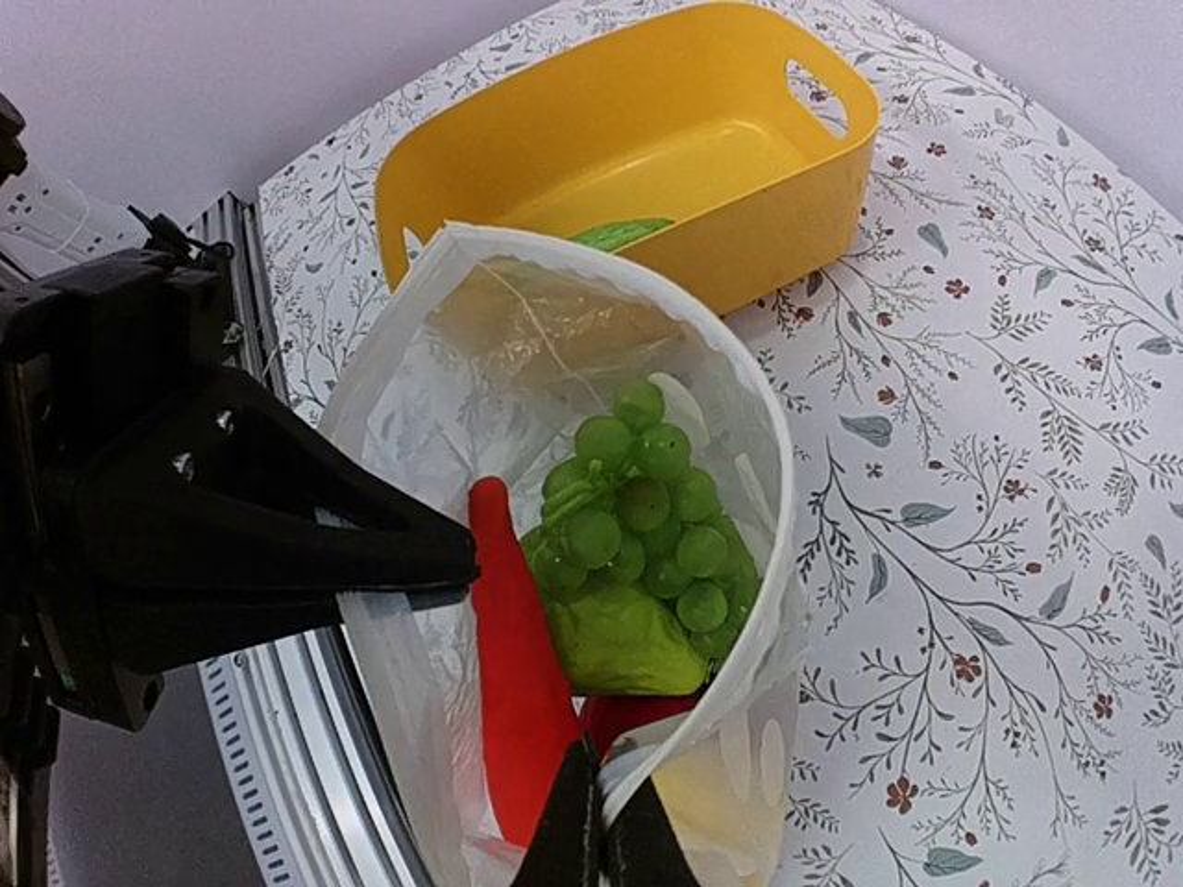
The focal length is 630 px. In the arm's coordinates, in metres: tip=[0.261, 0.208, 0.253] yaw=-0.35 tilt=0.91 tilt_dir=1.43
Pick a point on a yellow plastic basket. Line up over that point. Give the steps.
Yellow plastic basket: pixel (814, 185)
Going straight down, the gripper lands at: (723, 724)
Offset right in the picture ≈ 0.087 m
Offset up in the picture ≈ 0.258 m
Picture right, in the arm's axes = (cos(yaw), sin(yaw)) = (cos(-0.35), sin(-0.35)) = (0.939, -0.343)
Picture up, in the arm's axes = (-sin(yaw), cos(yaw)) = (0.343, 0.939)
Move = offset right × picture right + offset up × picture up = 0.087 × (0.939, -0.343) + 0.258 × (0.343, 0.939) = (0.170, 0.212) m
Target = tip + move = (0.261, 0.208) + (0.170, 0.212) = (0.431, 0.420) m
Length of the move = √(0.170² + 0.212²) = 0.272 m
Lined up to begin with (within 0.02 m)? 0.272 ≥ 0.02, so no
